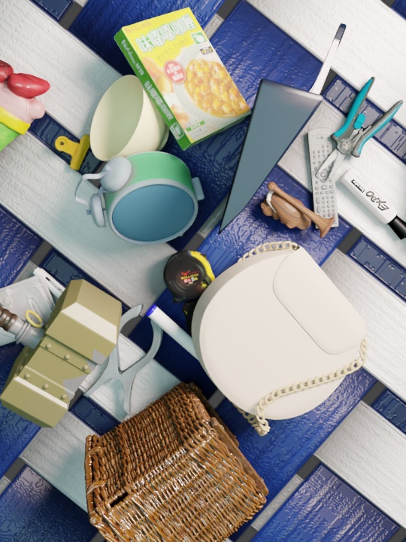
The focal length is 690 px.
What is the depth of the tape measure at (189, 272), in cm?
97.0
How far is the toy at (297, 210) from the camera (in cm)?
94.1
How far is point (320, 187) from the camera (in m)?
0.943
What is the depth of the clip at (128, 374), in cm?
100.0
